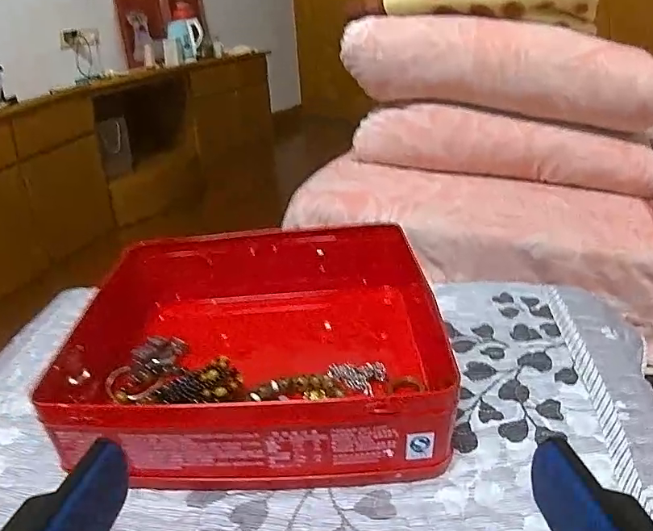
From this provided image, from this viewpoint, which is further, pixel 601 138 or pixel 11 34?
pixel 11 34

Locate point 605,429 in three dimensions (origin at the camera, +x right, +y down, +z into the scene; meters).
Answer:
(0.186, 0.106, 0.279)

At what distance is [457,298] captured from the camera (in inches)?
17.37

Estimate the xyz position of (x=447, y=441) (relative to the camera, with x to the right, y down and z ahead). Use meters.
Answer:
(0.067, 0.095, 0.253)

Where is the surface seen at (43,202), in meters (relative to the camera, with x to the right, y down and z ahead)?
(-1.001, -0.243, 1.550)

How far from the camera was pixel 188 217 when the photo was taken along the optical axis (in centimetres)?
205.8

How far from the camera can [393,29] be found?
34.81 inches

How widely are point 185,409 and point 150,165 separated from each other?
6.631 ft

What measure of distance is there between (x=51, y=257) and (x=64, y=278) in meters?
0.104

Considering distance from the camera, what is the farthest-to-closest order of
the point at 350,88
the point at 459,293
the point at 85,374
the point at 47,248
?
the point at 350,88
the point at 47,248
the point at 459,293
the point at 85,374

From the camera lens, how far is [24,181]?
1.458 metres

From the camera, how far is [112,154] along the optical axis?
186.6cm

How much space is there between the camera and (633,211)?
0.774m

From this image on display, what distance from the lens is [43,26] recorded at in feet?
5.924

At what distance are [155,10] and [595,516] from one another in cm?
298.5

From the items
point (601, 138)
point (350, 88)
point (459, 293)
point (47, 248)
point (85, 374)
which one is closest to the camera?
point (85, 374)

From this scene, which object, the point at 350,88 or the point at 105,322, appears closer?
the point at 105,322

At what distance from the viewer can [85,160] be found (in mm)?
1701

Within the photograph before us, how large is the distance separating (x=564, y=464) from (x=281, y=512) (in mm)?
198

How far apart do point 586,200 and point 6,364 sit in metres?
0.908

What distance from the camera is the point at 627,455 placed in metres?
0.256

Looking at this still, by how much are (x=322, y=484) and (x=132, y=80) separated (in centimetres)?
197.0

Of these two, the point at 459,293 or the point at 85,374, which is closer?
the point at 85,374
